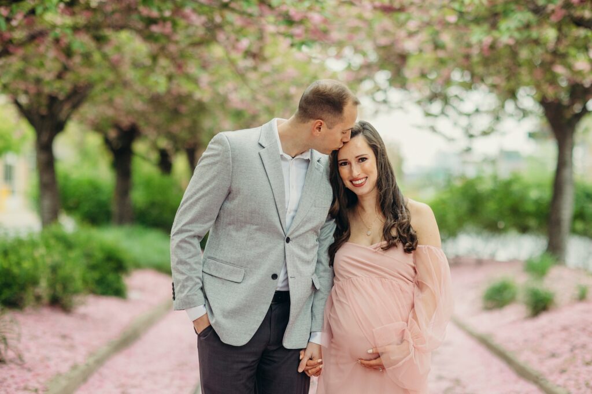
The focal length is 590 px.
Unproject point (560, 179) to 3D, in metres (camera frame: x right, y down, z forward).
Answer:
(5.28, -0.35, 11.80)

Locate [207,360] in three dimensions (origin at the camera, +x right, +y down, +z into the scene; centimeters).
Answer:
(-44, 82, 297)

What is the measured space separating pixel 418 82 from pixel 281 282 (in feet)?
25.4

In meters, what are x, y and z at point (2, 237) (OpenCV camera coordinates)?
(-4.33, 0.60, 8.71)

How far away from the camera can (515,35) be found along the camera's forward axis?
596 centimetres

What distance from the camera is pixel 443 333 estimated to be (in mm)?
3238

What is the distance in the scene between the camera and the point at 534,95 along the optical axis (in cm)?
1023

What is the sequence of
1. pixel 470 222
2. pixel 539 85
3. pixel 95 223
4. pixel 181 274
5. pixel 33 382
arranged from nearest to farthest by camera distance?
1. pixel 181 274
2. pixel 33 382
3. pixel 539 85
4. pixel 470 222
5. pixel 95 223

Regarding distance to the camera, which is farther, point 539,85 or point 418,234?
point 539,85

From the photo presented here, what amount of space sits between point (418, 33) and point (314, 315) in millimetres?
6208

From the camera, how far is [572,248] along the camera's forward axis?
16484mm

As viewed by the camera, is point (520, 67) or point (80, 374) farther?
point (520, 67)

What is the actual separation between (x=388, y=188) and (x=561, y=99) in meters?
8.54

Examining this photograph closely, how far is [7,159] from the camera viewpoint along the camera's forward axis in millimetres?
45844

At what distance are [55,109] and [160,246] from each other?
4775 millimetres

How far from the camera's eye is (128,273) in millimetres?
10617

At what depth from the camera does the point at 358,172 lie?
10.7 ft

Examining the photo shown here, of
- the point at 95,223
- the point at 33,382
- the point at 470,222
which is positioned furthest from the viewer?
the point at 95,223

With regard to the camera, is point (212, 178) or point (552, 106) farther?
point (552, 106)

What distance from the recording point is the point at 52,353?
6008 millimetres

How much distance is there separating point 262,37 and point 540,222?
31.4 feet

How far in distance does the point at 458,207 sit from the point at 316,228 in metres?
12.9

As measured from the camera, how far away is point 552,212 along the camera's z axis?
39.3 ft
